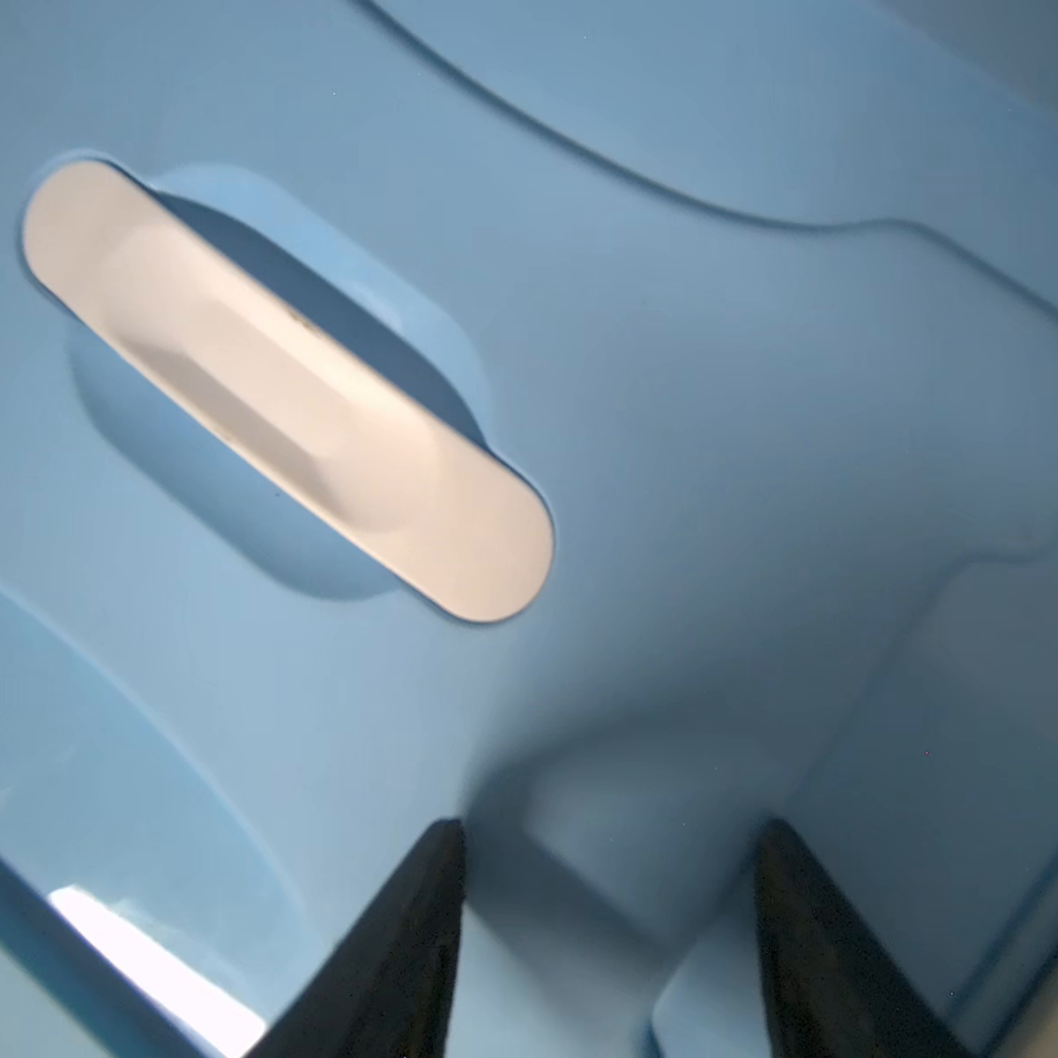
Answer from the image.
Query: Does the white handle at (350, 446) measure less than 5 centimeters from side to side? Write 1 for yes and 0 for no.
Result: 1
